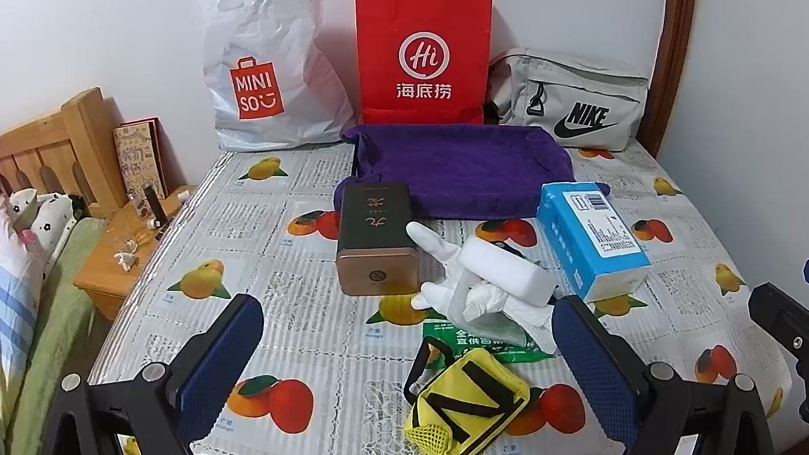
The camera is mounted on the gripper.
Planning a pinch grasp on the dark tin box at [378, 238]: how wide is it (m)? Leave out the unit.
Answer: 0.073
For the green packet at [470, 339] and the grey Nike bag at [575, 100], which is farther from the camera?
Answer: grey Nike bag
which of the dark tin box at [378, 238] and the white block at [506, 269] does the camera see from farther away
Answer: dark tin box
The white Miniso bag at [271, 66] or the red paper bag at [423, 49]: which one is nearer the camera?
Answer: white Miniso bag
